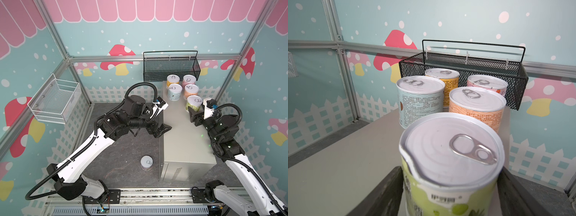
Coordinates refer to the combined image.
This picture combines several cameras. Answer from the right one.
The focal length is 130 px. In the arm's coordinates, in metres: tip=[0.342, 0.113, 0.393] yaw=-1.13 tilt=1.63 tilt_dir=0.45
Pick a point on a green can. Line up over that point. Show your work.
Green can: at (448, 147)
Spot straight below the gripper: (448, 175)
Gap right in the picture ≈ -0.001 m
Gap up in the picture ≈ 0.004 m
Picture right, in the arm's axes = (cos(yaw), sin(yaw)) = (cos(-1.13), sin(-1.13)) = (0.427, -0.904)
Picture up, in the arm's axes = (-sin(yaw), cos(yaw)) = (0.904, 0.427)
Move = gap right · picture right + gap up · picture up = -0.001 · (0.427, -0.904) + 0.004 · (0.904, 0.427) = (0.003, 0.003) m
New position = tip + move = (0.342, 0.113) + (0.003, 0.003) = (0.345, 0.116) m
Length of the move = √(0.003² + 0.003²) = 0.004 m
Lined up already (within 0.02 m)? 0.004 < 0.02, so yes
